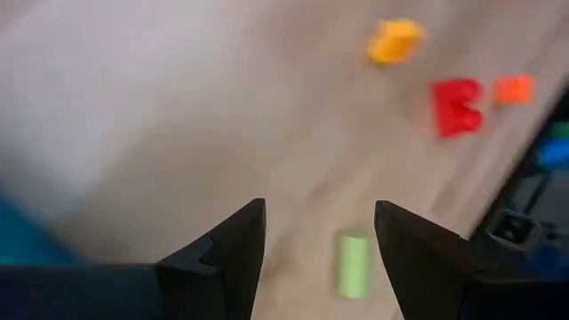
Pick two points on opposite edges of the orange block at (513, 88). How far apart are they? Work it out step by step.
Actual size ~ 3.3 cm
Edges: (513, 77), (514, 103)
Size in pixels = sqrt((514 - 513)**2 + (103 - 77)**2) = 26 px
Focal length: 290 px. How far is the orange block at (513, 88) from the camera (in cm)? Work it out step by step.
Depth = focal length * actual size / size in pixels = 290 * 3.3 / 26 = 36.8 cm
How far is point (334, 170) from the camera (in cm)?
27.8
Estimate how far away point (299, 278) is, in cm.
27.8
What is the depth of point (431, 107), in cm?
32.3
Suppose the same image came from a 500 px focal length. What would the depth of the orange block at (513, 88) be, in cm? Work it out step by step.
Depth = focal length * actual size / size in pixels = 500 * 3.3 / 26 = 63.5 cm
